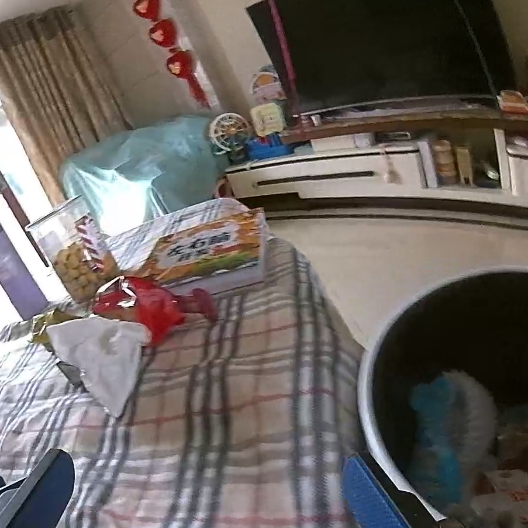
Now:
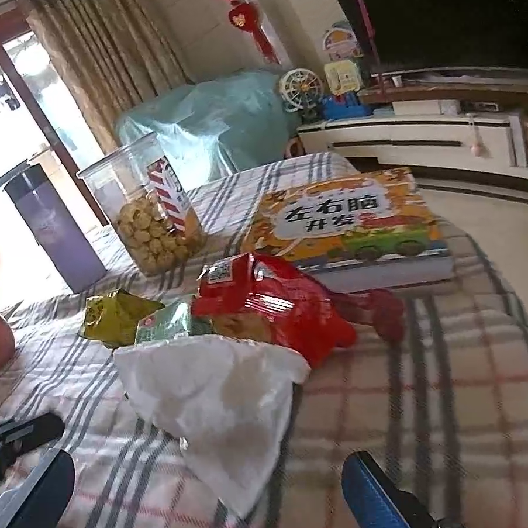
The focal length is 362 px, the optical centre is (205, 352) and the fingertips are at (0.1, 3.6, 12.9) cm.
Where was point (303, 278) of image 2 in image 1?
[158, 289]
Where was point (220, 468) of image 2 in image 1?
[101, 386]
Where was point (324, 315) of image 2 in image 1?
[166, 307]
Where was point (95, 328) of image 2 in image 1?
[39, 336]
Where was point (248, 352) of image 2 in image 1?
[113, 324]
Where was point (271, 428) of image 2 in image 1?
[128, 364]
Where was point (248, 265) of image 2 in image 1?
[120, 282]
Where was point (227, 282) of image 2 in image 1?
[111, 293]
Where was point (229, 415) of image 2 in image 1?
[102, 353]
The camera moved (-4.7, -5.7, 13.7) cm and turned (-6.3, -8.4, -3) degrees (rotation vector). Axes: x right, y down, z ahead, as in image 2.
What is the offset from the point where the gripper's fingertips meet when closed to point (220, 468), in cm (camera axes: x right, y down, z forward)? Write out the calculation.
Match in image 1: (101, 386)
Lens distortion: small
With the camera's turn undone = (101, 386) rotated by (6.3, 8.4, 3) degrees = (156, 342)
Parallax in y = 342 − 468 = -126 px
Pixels from centre = 342 − 352 = -10 px
Depth = (focal length × move down − pixels from centre × move ahead) / parallax = (362 × (-5.7) − (-10) × 13.7) / (-126) = (-2063.4 − (-137)) / (-126) = -1926.4 / (-126) = 15.3 cm
Right of the camera = (x − centre x) × depth / focal length = (220 − 205) × 15.3 / 362 = 0.6 cm
Down from the camera = (y − centre y) × depth / focal length = (468 − 352) × 15.3 / 362 = 4.9 cm
From the fingertips = (right, down, depth) − fingertips = (0.6, 4.9, 15.3) − (0.1, 3.6, 12.9) = (0.5, 1.3, 2.4) cm
Between the fingers? no
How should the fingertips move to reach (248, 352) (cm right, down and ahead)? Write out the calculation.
Match in image 1: (113, 324)
Lens distortion: too large to triangulate
Estimated depth ≈ 14.3 cm
Right of the camera = (x − centre x) × depth / focal length = (248 − 205) × 14.3 / 362 = 1.7 cm
Down from the camera = (y − centre y) × depth / focal length = (352 − 352) × 14.3 / 362 = 0.0 cm
From the fingertips = (right, down, depth) − fingertips = (1.7, 0.0, 14.3) − (0.1, 3.6, 12.9) = (1.6, -3.6, 1.4) cm
Between the fingers? no
